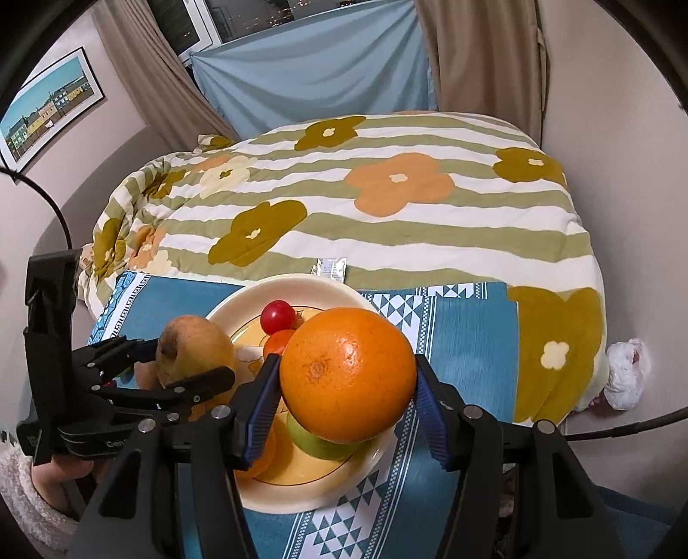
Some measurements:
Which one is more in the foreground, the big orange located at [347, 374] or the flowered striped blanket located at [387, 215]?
The big orange.
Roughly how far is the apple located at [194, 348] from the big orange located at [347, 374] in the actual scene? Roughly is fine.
Somewhere around 0.13 m.
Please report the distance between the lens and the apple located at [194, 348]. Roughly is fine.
Around 0.16 m.
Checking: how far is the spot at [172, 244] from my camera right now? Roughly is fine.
I'd say 0.79 m.
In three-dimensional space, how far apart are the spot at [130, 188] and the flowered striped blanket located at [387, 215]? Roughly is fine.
I get 1.11 m.
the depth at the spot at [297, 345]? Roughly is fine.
Roughly 0.11 m from the viewpoint.
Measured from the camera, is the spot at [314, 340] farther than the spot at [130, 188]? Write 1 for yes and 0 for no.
0
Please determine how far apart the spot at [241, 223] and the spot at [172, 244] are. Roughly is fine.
It's about 0.32 m.
